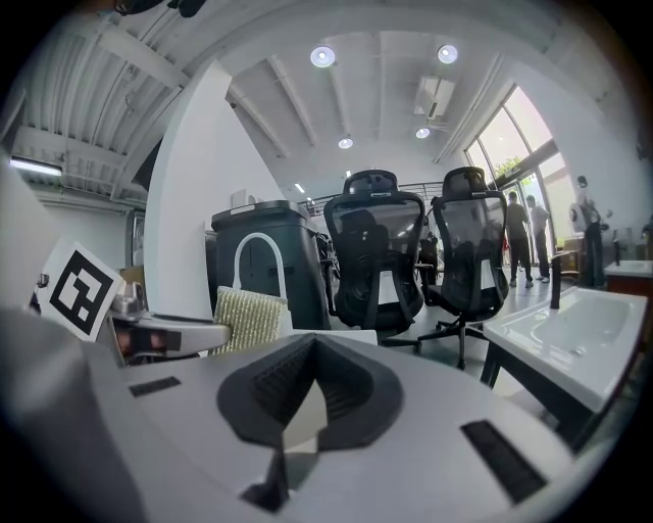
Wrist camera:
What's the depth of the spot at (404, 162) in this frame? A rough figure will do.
Maybe 471 centimeters.
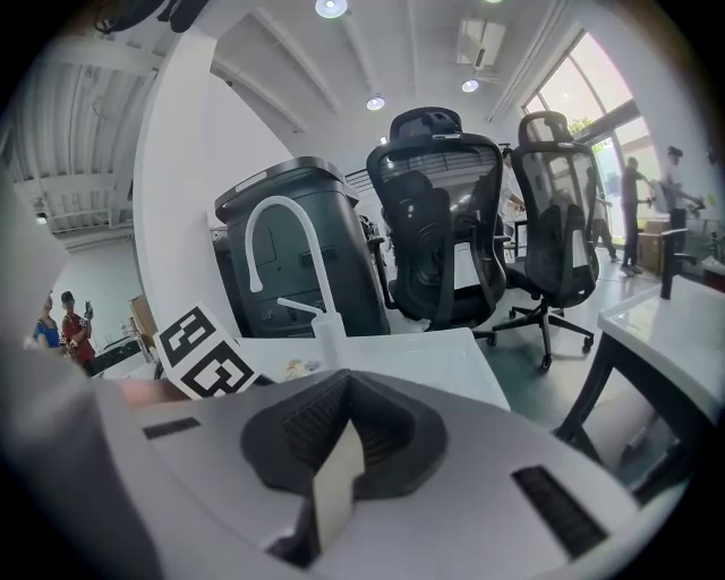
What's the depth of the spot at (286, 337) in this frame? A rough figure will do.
Maybe 60 centimeters.
